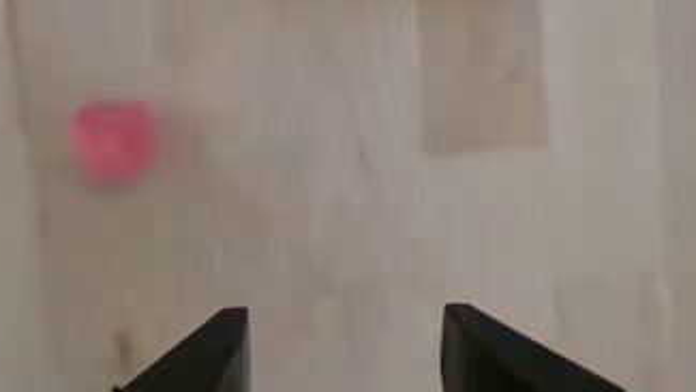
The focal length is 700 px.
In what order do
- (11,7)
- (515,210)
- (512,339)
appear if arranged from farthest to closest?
1. (515,210)
2. (11,7)
3. (512,339)

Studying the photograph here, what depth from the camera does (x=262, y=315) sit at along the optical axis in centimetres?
24.6

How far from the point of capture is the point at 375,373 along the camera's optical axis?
255 mm

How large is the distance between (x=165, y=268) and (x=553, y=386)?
182 mm

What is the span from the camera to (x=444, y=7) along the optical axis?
0.847 feet

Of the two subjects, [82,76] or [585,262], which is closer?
[82,76]

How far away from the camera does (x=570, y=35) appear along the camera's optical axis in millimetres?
270

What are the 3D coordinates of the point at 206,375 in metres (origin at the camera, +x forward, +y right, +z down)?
(0.076, -0.016, 0.020)

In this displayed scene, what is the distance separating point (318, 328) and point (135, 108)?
0.333 feet

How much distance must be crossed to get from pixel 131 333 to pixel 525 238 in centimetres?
14.9

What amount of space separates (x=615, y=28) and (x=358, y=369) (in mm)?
160

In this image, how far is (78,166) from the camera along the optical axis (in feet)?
0.76

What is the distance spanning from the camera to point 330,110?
249 millimetres

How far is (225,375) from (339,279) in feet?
0.57

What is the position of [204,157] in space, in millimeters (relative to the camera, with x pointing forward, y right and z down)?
(240, -51, -13)

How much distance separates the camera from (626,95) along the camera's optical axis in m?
0.28

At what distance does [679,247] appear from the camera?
0.28 meters

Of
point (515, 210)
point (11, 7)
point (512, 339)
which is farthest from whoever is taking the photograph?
point (515, 210)

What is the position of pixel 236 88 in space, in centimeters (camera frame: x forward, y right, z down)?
(24.2, -4.0, -3.8)

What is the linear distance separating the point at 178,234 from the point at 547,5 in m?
0.16

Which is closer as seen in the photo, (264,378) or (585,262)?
(264,378)

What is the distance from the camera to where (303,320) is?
0.817ft

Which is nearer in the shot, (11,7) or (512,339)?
(512,339)
